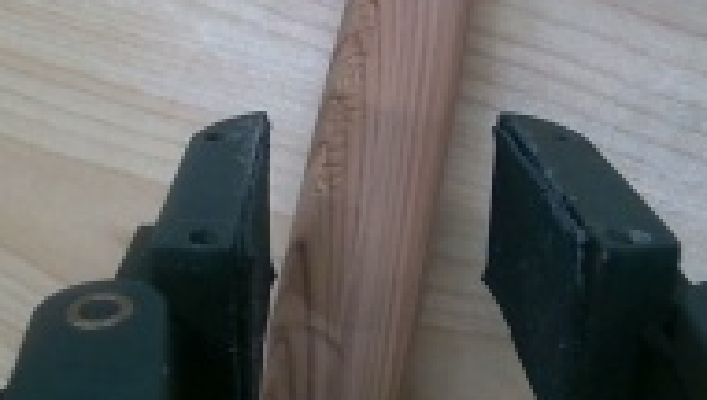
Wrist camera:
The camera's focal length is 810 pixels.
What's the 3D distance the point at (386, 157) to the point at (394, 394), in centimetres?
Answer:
approx. 3.4cm
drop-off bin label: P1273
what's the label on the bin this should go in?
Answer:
the drop-off bin label is P1273.
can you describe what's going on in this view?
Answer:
a two-jaw gripper with dark jaws is open over a pale wood-grain surface. a reddish-brown wooden stick runs between the jaws, slightly tilted. nothing is gripped yet as there's a gap on both sides.
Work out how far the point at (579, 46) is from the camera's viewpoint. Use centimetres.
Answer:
approx. 13.3cm
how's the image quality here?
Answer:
kinda soft and low-res
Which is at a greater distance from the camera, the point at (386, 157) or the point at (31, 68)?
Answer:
the point at (31, 68)
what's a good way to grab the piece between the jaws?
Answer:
close evenly across its sides
